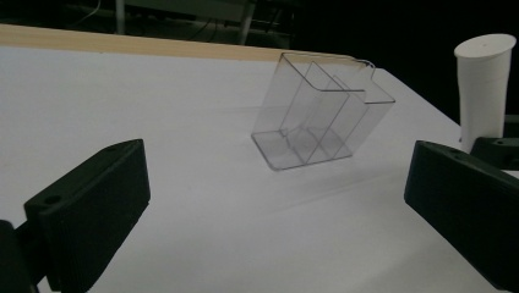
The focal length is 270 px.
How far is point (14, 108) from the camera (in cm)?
23.9
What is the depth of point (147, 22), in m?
1.860
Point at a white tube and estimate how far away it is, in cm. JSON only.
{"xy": [484, 86], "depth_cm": 16.7}
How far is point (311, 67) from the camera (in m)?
0.268
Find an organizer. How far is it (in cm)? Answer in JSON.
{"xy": [318, 115], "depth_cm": 23.5}
